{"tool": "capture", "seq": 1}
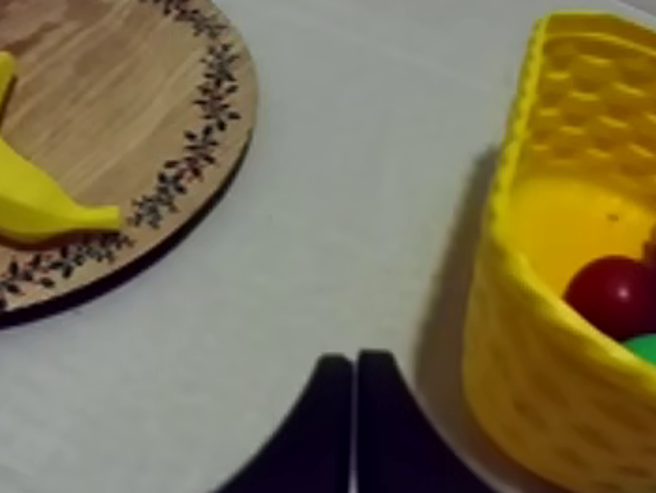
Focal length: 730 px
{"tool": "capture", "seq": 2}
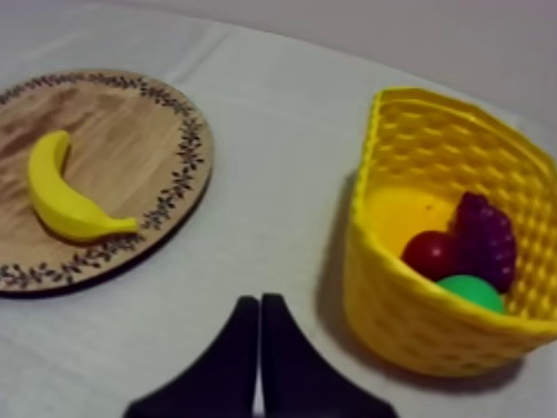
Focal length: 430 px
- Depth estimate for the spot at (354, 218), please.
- 23 centimetres
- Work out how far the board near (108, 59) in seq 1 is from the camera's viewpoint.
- 40 centimetres
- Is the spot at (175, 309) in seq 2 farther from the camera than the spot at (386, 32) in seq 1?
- no
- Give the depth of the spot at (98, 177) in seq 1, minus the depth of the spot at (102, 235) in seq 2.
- 4 centimetres
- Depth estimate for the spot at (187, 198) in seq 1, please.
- 33 centimetres
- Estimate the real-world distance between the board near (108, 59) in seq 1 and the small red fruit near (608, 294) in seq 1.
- 30 centimetres
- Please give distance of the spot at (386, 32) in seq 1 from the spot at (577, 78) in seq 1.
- 15 centimetres
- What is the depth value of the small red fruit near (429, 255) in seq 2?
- 31 centimetres
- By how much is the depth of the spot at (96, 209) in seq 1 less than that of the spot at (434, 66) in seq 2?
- 27 centimetres
